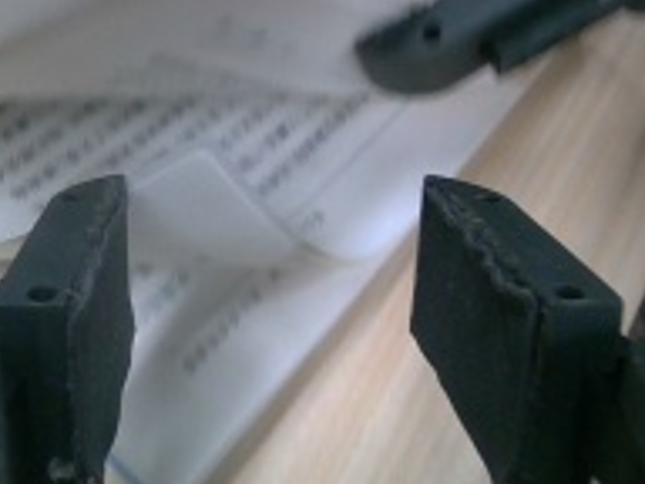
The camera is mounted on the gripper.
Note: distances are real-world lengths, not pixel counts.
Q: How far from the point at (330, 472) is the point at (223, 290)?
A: 0.042m
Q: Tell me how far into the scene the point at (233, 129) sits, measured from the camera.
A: 0.160m
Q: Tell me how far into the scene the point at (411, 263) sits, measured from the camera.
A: 0.173m
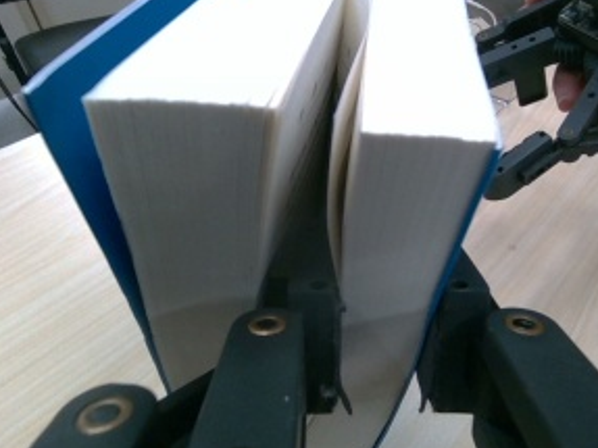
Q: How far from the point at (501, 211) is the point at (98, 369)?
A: 0.322m
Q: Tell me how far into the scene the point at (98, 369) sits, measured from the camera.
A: 0.291m
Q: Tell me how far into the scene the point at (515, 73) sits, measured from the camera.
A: 0.258m
